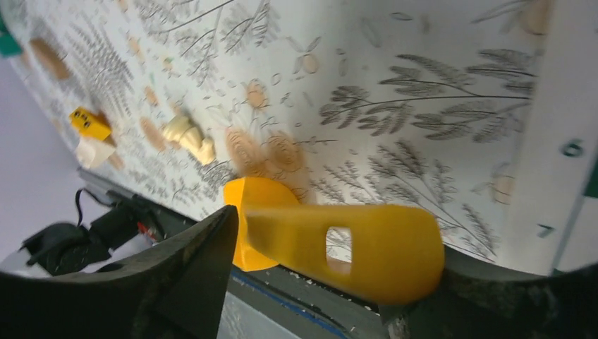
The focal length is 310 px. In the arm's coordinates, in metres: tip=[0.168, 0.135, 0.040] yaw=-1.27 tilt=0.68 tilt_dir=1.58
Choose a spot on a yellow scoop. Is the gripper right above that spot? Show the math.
Yellow scoop: pixel (374, 275)
Where the gripper would land: (340, 172)
Gap right in the image ≈ 0.055 m
Gap up in the image ≈ 0.048 m, after correcting for the viewing angle (in raw pixels, the point is below the landing spot)
Image right, in the arm's axes = (cos(yaw), sin(yaw)) = (cos(-1.27), sin(-1.27)) = (0.296, -0.955)
Image up, in the arm's axes = (-sin(yaw), cos(yaw)) = (0.955, 0.296)
Move = gap right × image right + gap up × image up = 0.055 × (0.296, -0.955) + 0.048 × (0.955, 0.296) = (0.062, -0.038) m
Goal = tip + move = (0.168, 0.135) + (0.062, -0.038) = (0.230, 0.097) m
Length of the move = √(0.062² + (-0.038)²) = 0.073 m
Lined up (within 0.02 m)? 0.073 ≥ 0.02, so no
